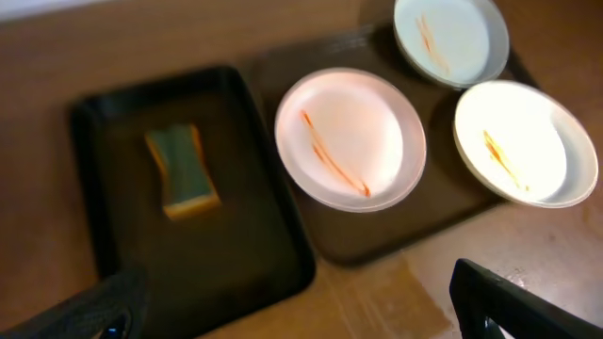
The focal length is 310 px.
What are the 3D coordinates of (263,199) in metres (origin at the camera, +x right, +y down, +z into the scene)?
(-0.044, 0.033, 0.350)

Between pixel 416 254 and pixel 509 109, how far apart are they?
0.260 metres

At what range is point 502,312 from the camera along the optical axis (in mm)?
72

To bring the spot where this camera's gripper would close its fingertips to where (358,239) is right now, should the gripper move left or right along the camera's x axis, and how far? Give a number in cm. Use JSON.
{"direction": "right", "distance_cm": 6.5}

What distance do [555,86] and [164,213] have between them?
0.592 m

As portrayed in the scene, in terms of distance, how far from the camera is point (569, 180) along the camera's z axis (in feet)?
1.302

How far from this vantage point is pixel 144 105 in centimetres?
36.4

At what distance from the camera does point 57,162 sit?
0.336 meters

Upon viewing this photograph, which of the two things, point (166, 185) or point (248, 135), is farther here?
point (248, 135)

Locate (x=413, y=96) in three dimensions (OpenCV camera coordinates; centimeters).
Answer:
(15.6, -10.4, 43.1)

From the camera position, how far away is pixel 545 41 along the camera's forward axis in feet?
1.664

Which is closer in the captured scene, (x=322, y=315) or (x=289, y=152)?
(x=322, y=315)

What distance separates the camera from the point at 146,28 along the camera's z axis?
0.410 meters

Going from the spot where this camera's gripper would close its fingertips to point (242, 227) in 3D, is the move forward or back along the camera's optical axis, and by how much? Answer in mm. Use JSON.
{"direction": "forward", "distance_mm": 241}

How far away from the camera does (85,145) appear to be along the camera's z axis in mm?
319

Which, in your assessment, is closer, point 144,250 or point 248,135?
point 144,250

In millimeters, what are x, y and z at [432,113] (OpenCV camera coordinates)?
(182, -79, 426)

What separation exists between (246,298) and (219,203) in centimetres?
10.5

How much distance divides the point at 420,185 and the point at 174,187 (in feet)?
0.946

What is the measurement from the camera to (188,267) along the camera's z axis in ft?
1.032

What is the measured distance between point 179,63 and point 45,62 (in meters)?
0.158

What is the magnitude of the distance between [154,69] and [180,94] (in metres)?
0.059

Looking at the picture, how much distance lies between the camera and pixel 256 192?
35.2 centimetres

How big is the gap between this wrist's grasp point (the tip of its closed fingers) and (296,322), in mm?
248

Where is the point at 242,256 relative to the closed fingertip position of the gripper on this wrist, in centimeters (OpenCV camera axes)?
(-6.3, 5.8, 23.0)
